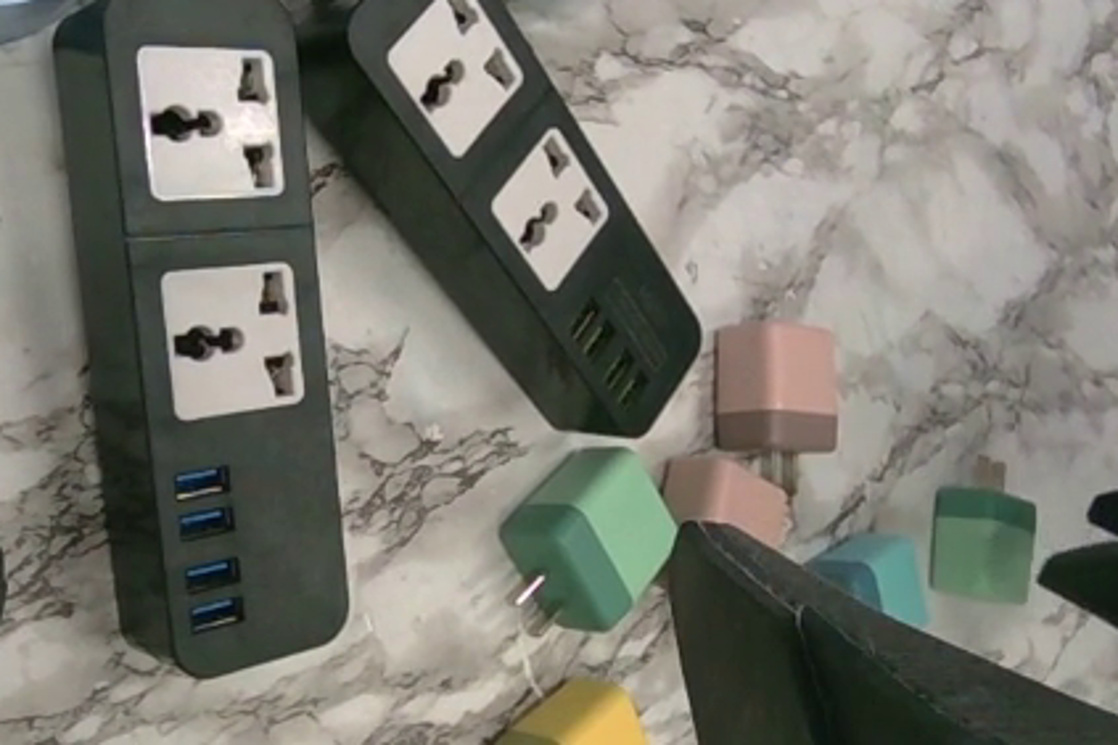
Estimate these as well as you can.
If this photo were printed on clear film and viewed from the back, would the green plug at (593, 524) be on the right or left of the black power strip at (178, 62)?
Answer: left
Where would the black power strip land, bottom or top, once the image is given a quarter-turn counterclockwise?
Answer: bottom
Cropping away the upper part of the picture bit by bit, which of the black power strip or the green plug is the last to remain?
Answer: the green plug
